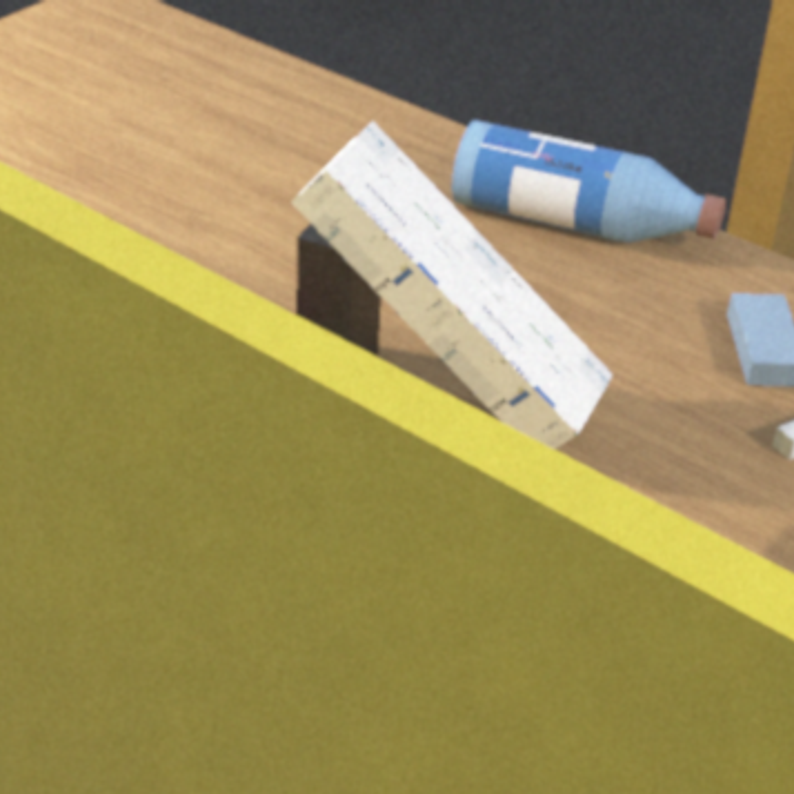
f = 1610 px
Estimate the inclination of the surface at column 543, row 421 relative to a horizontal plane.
90°

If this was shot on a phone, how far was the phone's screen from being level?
52°

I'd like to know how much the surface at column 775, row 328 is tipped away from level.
0°

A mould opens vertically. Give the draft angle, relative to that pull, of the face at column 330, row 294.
0°

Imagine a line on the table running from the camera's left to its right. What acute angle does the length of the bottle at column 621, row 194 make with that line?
22°

